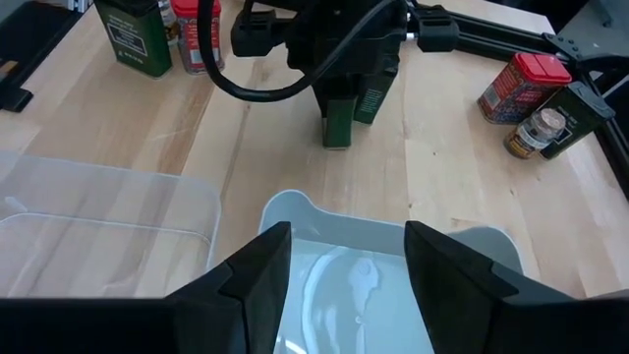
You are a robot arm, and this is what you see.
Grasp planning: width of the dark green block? roughly 2.9cm
